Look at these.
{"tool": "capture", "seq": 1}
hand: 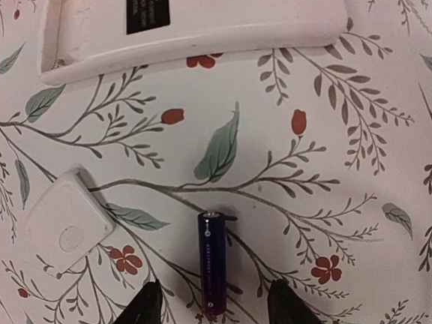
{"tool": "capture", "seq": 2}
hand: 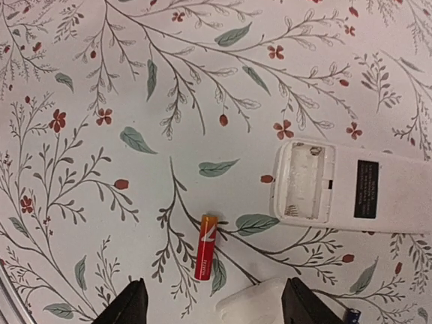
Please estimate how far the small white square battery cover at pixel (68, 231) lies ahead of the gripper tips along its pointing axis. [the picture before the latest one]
2 cm
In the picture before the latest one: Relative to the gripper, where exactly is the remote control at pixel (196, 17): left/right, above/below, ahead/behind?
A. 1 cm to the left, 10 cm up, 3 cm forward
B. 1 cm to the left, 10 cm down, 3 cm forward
A. 1 cm to the left, 10 cm up, 3 cm forward
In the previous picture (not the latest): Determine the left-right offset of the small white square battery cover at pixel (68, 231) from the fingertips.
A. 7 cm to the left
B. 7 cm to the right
A. 7 cm to the left
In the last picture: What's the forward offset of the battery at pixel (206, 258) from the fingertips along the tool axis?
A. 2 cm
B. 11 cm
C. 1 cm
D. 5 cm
D. 5 cm
